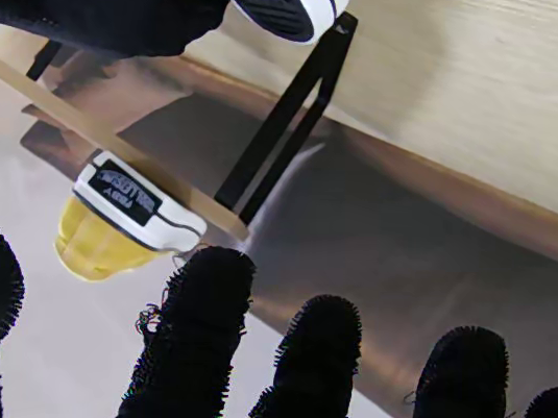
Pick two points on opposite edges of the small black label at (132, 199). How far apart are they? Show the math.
True size ≈ 4.0 cm
Opposite edges: (97, 171), (153, 215)
Size in pixels = √((153 − 97)² + (215 − 171)²) = 71 px
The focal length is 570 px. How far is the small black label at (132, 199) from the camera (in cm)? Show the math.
Depth = focal length × true size ÷ size in pixels = 570 × 4.0 ÷ 71 = 32.1 cm
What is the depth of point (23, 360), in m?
0.661
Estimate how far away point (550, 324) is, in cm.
44.7
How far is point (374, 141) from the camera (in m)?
0.579
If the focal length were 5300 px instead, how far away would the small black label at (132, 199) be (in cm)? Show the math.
Depth = focal length × true size ÷ size in pixels = 5300 × 4.0 ÷ 71 = 298.6 cm
